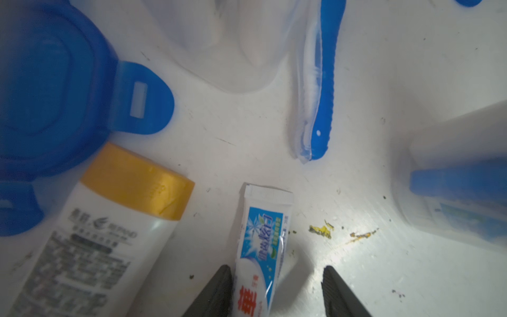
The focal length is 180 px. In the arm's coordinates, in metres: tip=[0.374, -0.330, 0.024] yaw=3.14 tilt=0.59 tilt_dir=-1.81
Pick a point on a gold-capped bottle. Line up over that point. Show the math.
Gold-capped bottle: at (95, 233)
Going straight down, the gripper lands at: (269, 270)
Offset right in the image ≈ -0.069 m
Offset up in the image ≈ 0.026 m
Image right, in the arm's axes = (cos(yaw), sin(yaw)) = (cos(3.14), sin(3.14)) = (-1.000, 0.002)
Image up, in the arm's axes = (-sin(yaw), cos(yaw)) = (-0.002, -1.000)
Move = offset right × image right + offset up × image up = -0.069 × (-1.000, 0.002) + 0.026 × (-0.002, -1.000) = (0.069, -0.026) m
Target = tip + move = (0.374, -0.330) + (0.069, -0.026) = (0.443, -0.356) m
Distance to move = √(0.069² + (-0.026)²) = 0.074 m
Lined up before the move (within 0.02 m)? 0.074 ≥ 0.02, so no
